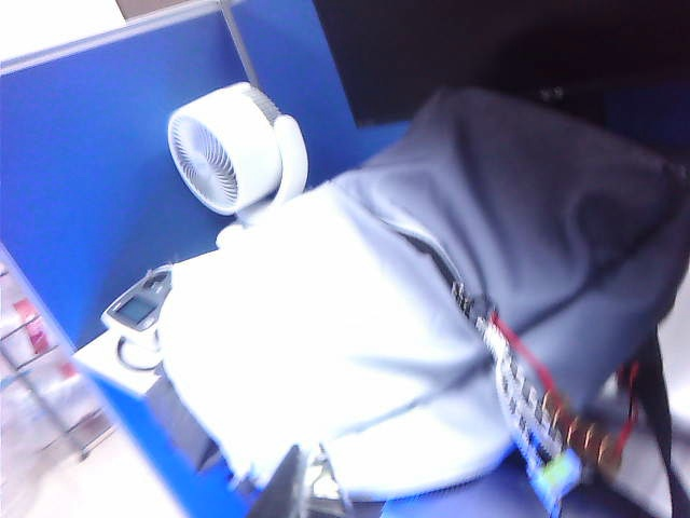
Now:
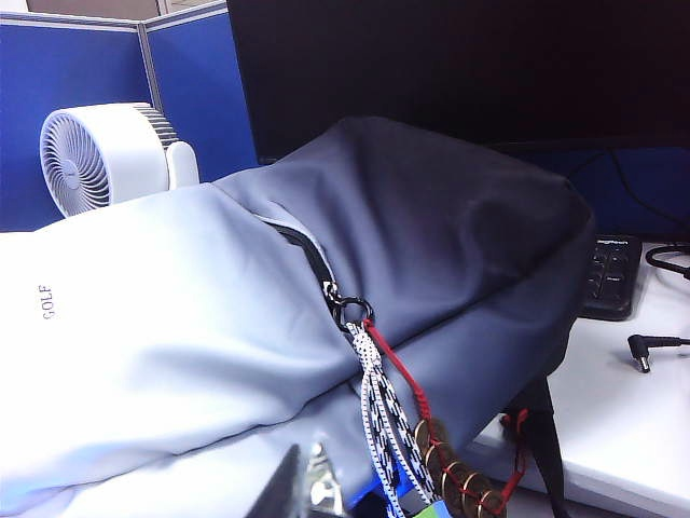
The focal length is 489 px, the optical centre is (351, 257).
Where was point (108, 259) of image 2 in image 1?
[279, 275]
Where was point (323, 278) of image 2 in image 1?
[451, 279]
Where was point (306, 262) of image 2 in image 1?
[436, 268]
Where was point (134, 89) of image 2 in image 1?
[229, 66]
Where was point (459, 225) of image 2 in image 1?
[565, 217]
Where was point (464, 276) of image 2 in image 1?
[573, 267]
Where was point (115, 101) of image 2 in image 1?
[220, 87]
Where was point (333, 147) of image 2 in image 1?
[437, 138]
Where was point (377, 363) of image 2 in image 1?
[507, 350]
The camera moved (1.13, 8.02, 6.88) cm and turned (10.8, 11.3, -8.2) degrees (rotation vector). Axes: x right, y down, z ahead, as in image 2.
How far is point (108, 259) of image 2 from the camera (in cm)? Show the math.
In image 1: (279, 275)
Lens distortion: small
With the camera's turn undone = (279, 275) rotated by (-10.8, -11.3, 8.2) degrees = (164, 354)
Shift in y = 354 - 259 = 95 px
Pixels from centre = 354 - 257 = 97 px
Depth = (focal length * move down - pixels from centre * move ahead) / shift = (489 * 8.02 - 97 * 6.88) / 95 = (3921.78 - 667.36) / 95 = 3254.42 / 95 = 34.3 cm
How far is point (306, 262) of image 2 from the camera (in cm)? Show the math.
In image 1: (436, 268)
Lens distortion: small
With the camera's turn undone = (436, 268) rotated by (-10.8, -11.3, 8.2) degrees = (330, 366)
Shift in y = 366 - 262 = 104 px
Pixels from centre = 366 - 257 = 109 px
Depth = (focal length * move down - pixels from centre * move ahead) / shift = (489 * 8.02 - 109 * 6.88) / 104 = (3921.78 - 749.92) / 104 = 3171.86 / 104 = 30.5 cm
